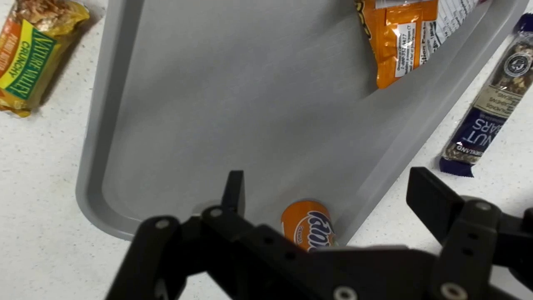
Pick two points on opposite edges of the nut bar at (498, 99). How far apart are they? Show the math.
True size ≈ 3.4 cm
Edges: (481, 89), (514, 108)
Size in the image = √((514 − 481)² + (108 − 89)²) = 38 px
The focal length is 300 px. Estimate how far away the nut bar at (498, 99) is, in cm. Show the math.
Depth = focal length × true size ÷ size in the image = 300 × 3.4 ÷ 38 = 26.8 cm
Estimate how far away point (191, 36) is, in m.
0.260
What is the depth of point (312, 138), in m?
0.312
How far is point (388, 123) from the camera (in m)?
0.307
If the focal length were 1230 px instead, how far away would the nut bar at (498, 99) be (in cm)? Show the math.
Depth = focal length × true size ÷ size in the image = 1230 × 3.4 ÷ 38 = 110.1 cm
